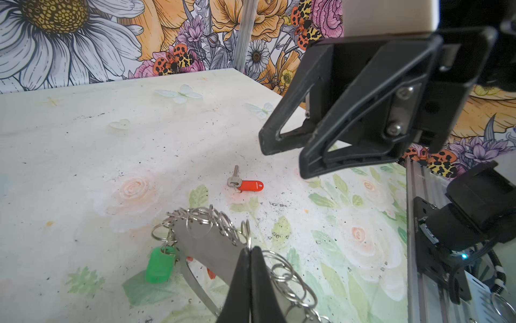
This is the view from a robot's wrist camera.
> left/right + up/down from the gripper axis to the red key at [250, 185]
Right: 0.1 cm / down: 9.9 cm.
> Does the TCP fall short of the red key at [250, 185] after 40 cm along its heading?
No.
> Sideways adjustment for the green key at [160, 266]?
Left: 9.4 cm.
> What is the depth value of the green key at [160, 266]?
19.0 cm.
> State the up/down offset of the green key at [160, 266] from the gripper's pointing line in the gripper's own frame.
Down: 9.5 cm.
